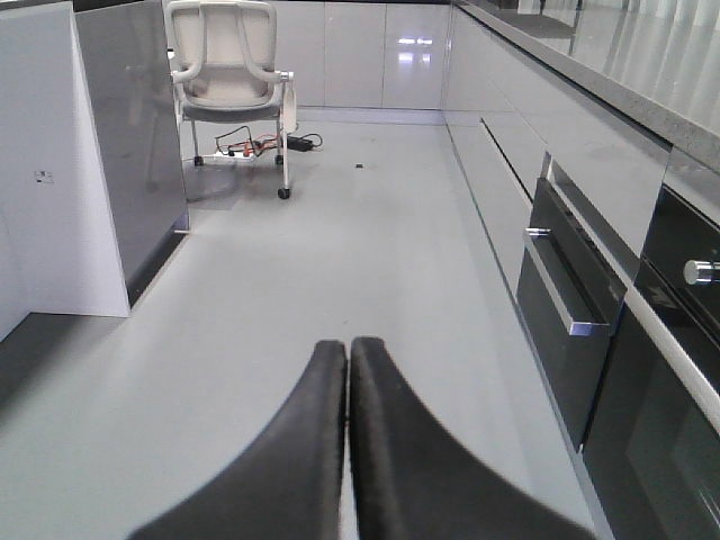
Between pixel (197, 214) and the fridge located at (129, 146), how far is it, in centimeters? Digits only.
74.8

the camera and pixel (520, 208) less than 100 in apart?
Yep

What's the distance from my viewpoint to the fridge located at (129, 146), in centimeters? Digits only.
169.9

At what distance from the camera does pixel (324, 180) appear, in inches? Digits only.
111.7

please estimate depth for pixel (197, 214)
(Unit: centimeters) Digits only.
242.8

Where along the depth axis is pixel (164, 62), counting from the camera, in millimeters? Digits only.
1931

